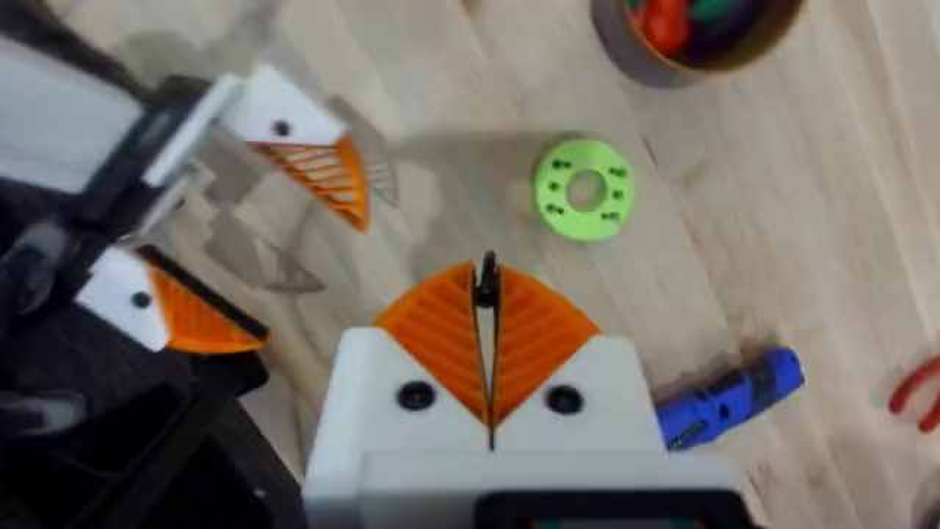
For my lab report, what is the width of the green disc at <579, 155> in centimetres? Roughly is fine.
9 cm.
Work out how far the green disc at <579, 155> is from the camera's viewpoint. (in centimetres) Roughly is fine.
46 cm.
